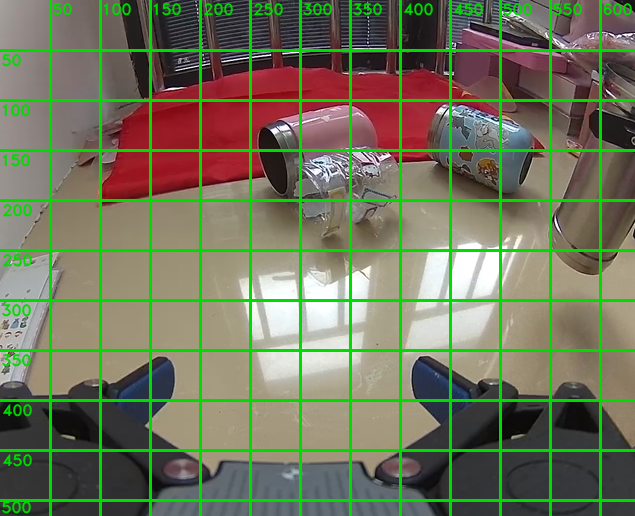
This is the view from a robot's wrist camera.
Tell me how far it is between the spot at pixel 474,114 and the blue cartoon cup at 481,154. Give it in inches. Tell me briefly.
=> Just about 2.1 inches.
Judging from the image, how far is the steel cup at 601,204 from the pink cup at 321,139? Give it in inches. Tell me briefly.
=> Estimated: 10.3 inches.
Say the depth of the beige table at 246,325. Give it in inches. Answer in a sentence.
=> Its depth is about 10.7 inches.
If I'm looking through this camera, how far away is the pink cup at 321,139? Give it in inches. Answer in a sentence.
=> The depth is 14.1 inches.
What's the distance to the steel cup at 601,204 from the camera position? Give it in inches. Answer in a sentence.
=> I'd say 7.0 inches.
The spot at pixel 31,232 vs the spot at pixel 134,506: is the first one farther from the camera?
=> Yes
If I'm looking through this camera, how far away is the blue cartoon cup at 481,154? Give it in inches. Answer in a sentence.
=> Its depth is about 14.6 inches.
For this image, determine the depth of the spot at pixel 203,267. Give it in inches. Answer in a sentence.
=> That's 12.6 inches.
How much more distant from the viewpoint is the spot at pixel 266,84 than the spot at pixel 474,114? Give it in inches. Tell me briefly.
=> Approximately 8.7 inches.
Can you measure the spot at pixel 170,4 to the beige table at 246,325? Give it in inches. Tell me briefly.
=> approx 30.2 inches
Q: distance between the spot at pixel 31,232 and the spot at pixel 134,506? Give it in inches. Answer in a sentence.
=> It comes to 19.4 inches.
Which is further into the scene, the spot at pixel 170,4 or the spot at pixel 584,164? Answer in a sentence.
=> The farther one is the spot at pixel 170,4.
